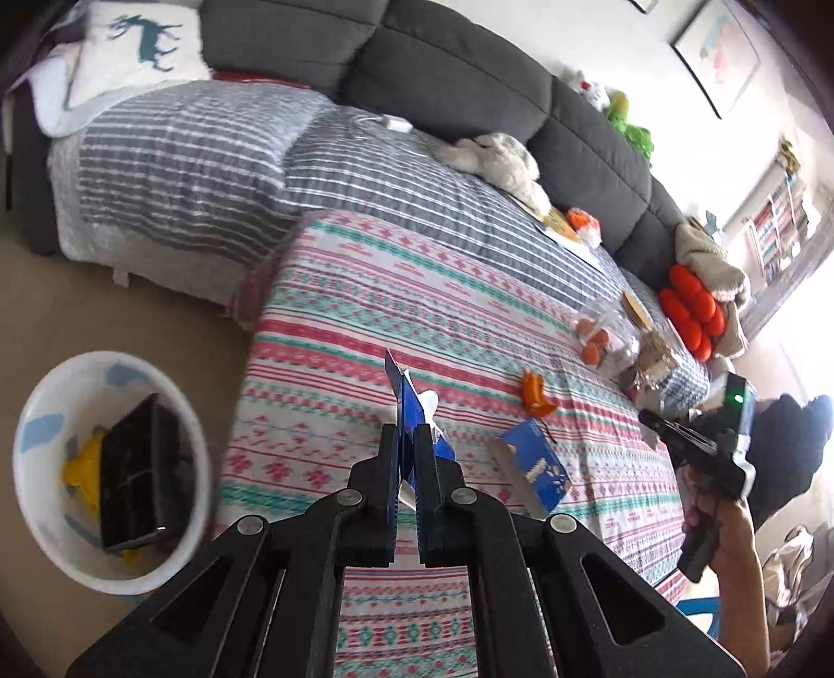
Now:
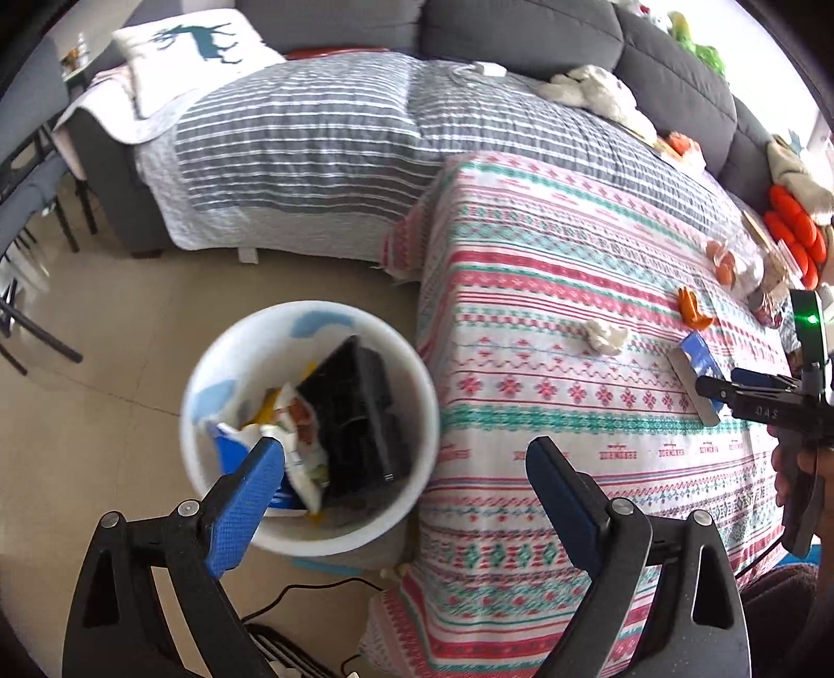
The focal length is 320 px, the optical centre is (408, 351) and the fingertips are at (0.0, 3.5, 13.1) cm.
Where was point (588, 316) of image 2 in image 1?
[390, 401]
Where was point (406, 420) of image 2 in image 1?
[187, 482]
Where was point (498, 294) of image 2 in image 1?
[290, 371]
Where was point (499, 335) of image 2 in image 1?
[278, 415]
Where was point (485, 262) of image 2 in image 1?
[287, 334]
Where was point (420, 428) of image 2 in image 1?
[194, 494]
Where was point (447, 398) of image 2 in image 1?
[221, 470]
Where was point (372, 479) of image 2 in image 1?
[152, 530]
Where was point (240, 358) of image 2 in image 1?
[66, 395]
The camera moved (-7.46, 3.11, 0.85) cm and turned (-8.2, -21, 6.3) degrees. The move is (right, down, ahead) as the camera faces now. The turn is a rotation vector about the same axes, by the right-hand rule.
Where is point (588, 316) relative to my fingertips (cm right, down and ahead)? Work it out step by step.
Match in image 1: (390, 401)
Lens distortion: too large to triangulate
Depth ≈ 25.2 cm
Right of the camera ≈ 16.1 cm
Down from the camera ≈ -3.1 cm
From the fingertips = (right, down, depth) - fingertips = (16.1, -3.1, 25.2) - (0.0, 3.5, 13.1) = (16.1, -6.6, 12.1) cm
Between the fingers? no
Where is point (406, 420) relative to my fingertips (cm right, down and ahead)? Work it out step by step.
Match in image 1: (187, 482)
Lens distortion: too large to triangulate
Depth ≈ 22.5 cm
Right of the camera = (x - centre x) · depth / focal length = (406 - 408) · 22.5 / 320 = -0.1 cm
Down from the camera = (y - centre y) · depth / focal length = (420 - 351) · 22.5 / 320 = 4.9 cm
From the fingertips = (right, down, depth) - fingertips = (-0.1, 4.9, 22.5) - (0.0, 3.5, 13.1) = (-0.1, 1.4, 9.4) cm
Between the fingers? no
